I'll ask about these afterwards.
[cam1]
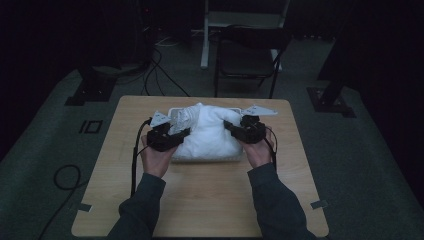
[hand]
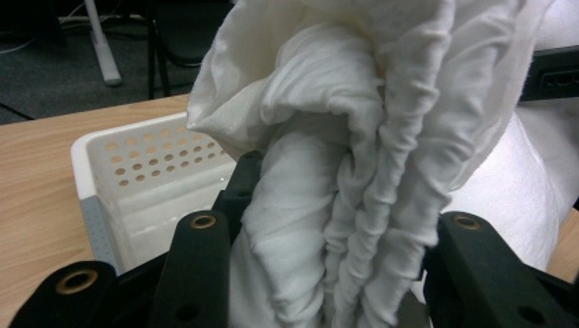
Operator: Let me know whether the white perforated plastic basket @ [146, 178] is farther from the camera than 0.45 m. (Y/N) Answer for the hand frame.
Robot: N
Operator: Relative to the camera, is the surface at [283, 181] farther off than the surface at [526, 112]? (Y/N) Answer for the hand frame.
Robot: N
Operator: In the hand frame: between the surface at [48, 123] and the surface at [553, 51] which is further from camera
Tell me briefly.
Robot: That's the surface at [48, 123].
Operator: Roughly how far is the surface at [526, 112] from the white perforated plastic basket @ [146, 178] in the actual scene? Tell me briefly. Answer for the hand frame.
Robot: approx 0.303 m
